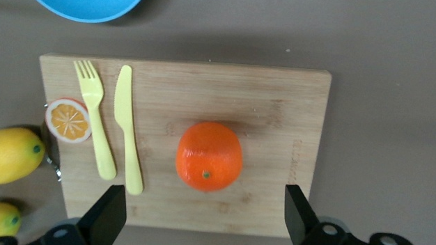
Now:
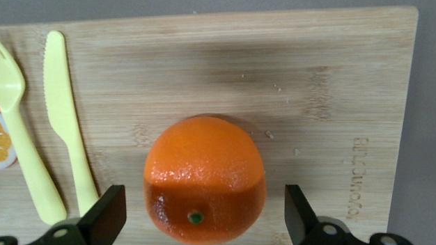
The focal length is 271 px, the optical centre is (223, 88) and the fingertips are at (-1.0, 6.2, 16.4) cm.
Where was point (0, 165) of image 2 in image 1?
[78, 140]
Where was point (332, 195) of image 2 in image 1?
[279, 171]
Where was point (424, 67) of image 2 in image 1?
[335, 104]
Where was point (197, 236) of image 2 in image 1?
[205, 185]
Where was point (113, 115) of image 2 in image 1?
[155, 116]
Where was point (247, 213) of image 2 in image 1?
[231, 176]
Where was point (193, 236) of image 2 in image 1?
[202, 185]
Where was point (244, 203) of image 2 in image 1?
[230, 171]
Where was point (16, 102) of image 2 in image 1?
[97, 104]
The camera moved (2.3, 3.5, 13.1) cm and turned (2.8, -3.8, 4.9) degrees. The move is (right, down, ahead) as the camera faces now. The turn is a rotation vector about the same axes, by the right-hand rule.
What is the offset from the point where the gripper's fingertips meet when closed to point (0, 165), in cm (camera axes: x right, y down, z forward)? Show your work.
Match in image 1: (78, 140)
Lens distortion: small
With the camera's turn undone = (78, 140) rotated by (-2.8, 3.8, -4.9) degrees = (104, 163)
Shift in x = 104 - 0 = 104 px
Pixels from centre = 104 - 223 = -119 px
Depth = (focal length * move right - pixels from centre * move ahead) / shift = (271 * 2.3 - (-119) * 13.1) / 104 = (623.3 - (-1558.9)) / 104 = 2182.2 / 104 = 21.0 cm
Right of the camera ≈ -17.5 cm
Down from the camera ≈ 6.0 cm
Offset = (right, down, depth) - fingertips = (-17.5, 6.0, 21.0) - (-1.0, 6.2, 16.4) = (-16.5, -0.2, 4.6) cm
Is that point where the fingertips would close? no
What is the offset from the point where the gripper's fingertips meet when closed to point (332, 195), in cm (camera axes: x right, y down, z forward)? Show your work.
Match in image 1: (279, 171)
Lens distortion: small
With the camera's turn undone = (279, 171) rotated by (-2.8, 3.8, -4.9) degrees = (307, 181)
Shift in x = 307 - 332 = -25 px
Pixels from centre = 307 - 223 = 84 px
Depth = (focal length * move right - pixels from centre * move ahead) / shift = (271 * 2.3 - 84 * 13.1) / (-25) = (623.3 - 1100.4) / (-25) = -477.1 / (-25) = 19.1 cm
Right of the camera = (x - centre x) * depth / focal length = (332 - 223) * 19.1 / 271 = 7.7 cm
Down from the camera = (y - centre y) * depth / focal length = (195 - 88) * 19.1 / 271 = 7.5 cm
Offset = (right, down, depth) - fingertips = (7.7, 7.5, 19.1) - (-1.0, 6.2, 16.4) = (8.7, 1.3, 2.7) cm
Is that point where the fingertips would close? no
